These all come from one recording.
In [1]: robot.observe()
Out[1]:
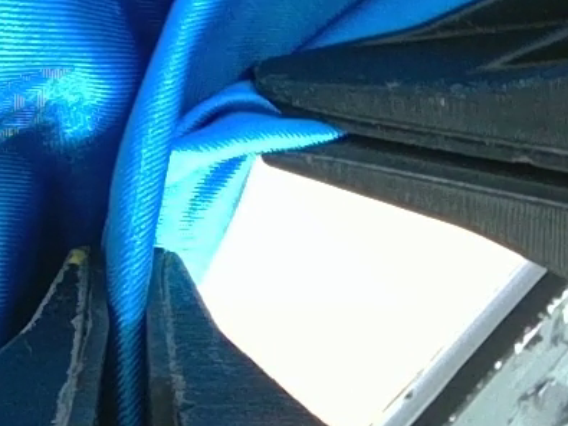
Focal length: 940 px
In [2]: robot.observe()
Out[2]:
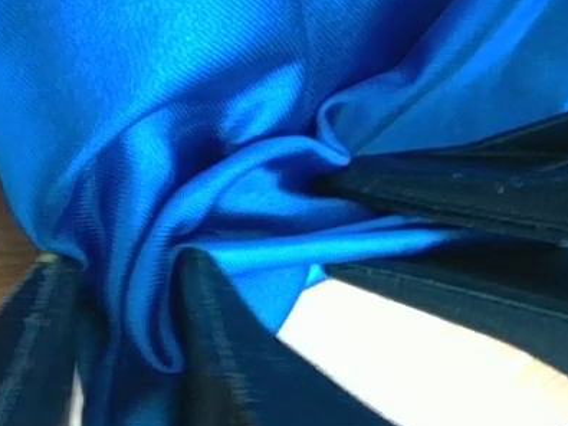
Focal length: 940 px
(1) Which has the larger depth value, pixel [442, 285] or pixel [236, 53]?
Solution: pixel [442, 285]
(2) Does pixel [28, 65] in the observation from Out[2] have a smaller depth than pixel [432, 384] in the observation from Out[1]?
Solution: yes
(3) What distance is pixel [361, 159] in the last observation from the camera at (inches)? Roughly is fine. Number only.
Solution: 7
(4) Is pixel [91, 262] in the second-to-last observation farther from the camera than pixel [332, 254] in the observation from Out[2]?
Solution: no
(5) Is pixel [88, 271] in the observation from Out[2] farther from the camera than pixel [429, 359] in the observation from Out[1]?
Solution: no
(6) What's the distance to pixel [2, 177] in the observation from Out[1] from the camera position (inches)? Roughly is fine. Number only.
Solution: 5
